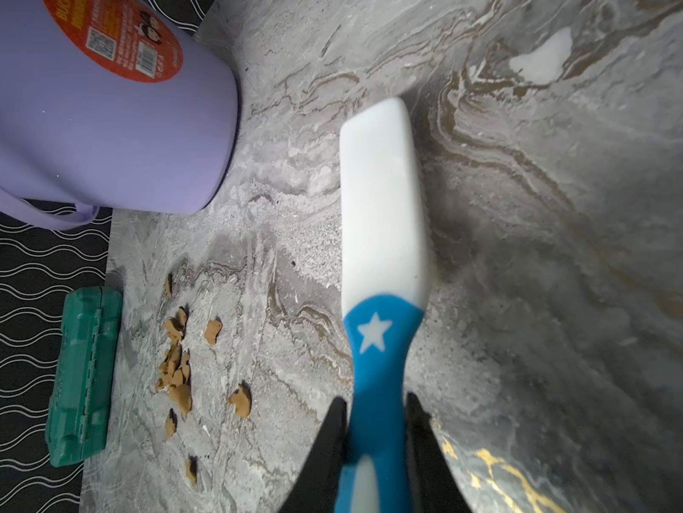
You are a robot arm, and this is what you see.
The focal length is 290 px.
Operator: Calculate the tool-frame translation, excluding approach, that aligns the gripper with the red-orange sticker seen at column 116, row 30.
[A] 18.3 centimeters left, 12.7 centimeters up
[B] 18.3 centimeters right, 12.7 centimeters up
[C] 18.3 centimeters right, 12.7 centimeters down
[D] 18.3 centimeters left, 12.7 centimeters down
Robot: A
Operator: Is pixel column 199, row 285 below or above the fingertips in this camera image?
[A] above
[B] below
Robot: A
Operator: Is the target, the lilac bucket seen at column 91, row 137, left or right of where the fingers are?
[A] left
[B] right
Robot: A
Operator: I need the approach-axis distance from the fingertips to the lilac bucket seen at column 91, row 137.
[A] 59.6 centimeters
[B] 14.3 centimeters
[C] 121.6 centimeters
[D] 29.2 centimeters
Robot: B
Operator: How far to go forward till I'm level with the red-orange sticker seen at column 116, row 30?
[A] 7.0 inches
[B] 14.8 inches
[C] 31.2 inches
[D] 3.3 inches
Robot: A
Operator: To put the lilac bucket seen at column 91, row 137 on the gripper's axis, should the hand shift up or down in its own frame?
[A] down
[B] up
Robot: B
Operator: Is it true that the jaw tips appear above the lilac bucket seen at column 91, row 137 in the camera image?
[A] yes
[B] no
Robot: B
